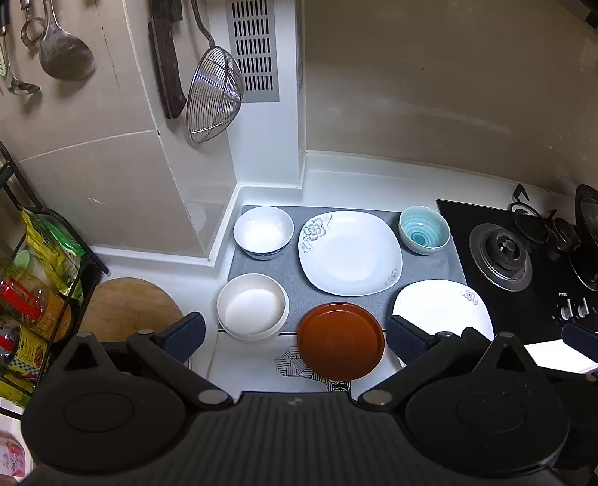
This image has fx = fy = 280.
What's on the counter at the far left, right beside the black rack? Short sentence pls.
It's a round wooden board.
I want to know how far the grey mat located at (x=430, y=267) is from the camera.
54.6 cm
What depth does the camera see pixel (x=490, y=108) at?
51.8 cm
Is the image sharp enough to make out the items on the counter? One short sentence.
Yes, the counter items are clear enough to make out.
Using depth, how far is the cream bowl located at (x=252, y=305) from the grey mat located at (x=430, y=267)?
37.2 cm
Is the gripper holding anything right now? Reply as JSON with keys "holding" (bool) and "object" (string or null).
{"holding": false, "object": null}
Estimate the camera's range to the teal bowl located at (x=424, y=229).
59.6 cm
